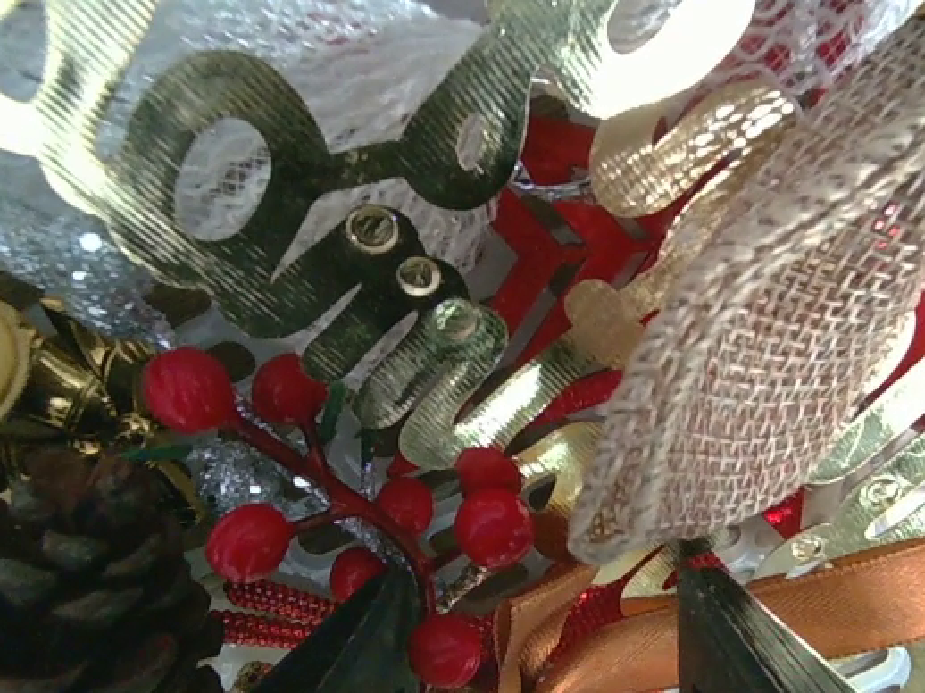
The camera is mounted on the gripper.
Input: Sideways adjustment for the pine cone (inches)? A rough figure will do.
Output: 2 to the left
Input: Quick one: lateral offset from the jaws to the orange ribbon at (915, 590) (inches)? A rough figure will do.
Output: 2 to the right
